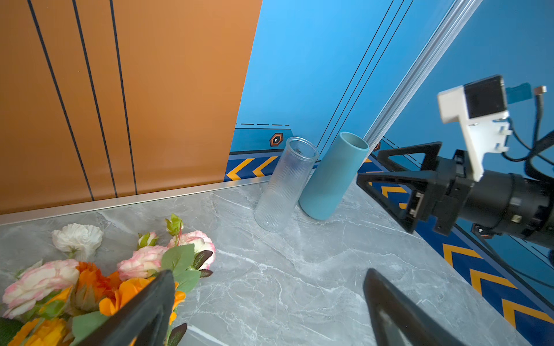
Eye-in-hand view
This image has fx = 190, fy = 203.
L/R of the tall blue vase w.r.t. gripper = right
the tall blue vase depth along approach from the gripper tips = 13.0 inches
